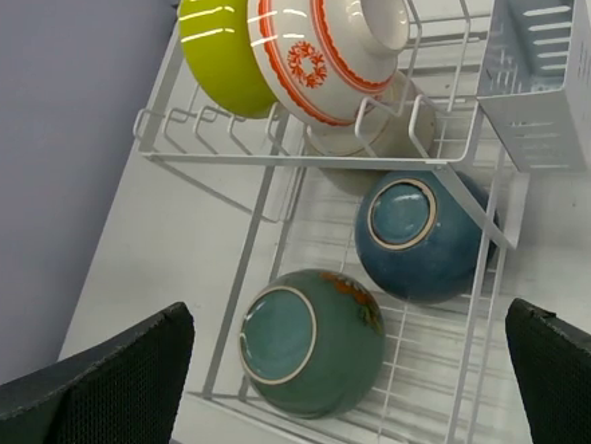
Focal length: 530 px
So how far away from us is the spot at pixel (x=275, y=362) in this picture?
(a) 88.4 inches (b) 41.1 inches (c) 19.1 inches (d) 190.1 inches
c
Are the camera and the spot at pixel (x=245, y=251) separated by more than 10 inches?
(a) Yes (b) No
a
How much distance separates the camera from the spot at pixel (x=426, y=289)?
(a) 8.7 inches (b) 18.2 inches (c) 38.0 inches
b
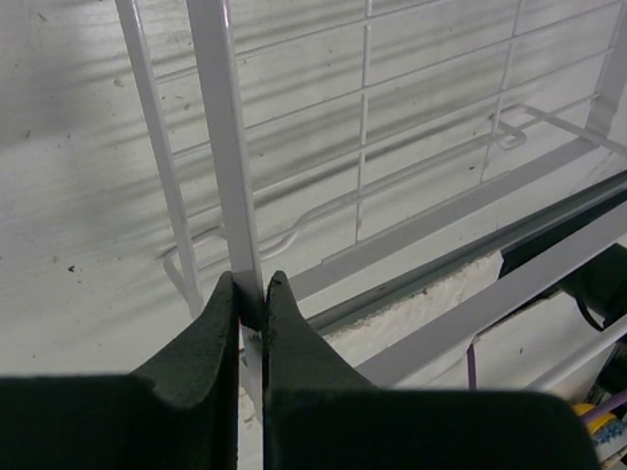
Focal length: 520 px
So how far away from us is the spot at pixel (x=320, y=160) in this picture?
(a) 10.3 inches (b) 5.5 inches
a
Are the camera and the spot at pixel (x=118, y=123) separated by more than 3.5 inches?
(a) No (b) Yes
b
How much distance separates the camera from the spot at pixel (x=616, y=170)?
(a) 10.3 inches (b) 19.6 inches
b
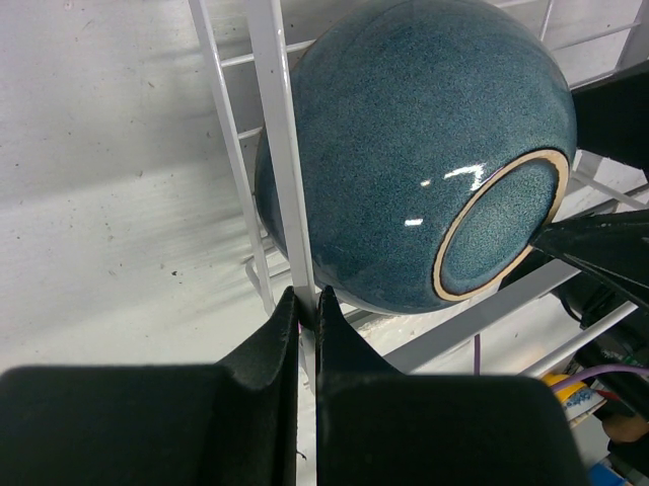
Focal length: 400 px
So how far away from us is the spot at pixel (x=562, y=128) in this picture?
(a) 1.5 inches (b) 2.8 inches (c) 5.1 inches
c
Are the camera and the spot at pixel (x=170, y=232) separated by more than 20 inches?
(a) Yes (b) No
b
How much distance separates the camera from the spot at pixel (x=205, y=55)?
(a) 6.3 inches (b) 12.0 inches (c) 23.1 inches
a
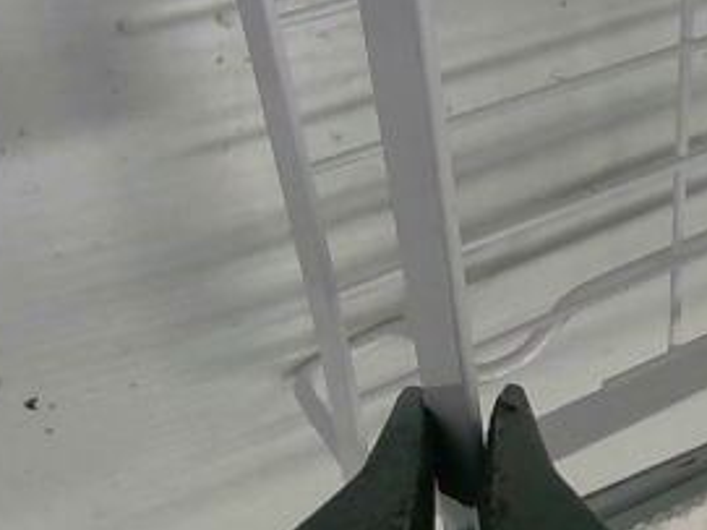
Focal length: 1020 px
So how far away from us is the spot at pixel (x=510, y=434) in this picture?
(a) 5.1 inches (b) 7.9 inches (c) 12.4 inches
a
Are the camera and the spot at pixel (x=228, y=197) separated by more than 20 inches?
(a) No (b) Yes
a
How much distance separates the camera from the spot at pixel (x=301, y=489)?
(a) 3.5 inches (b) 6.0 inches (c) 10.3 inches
c
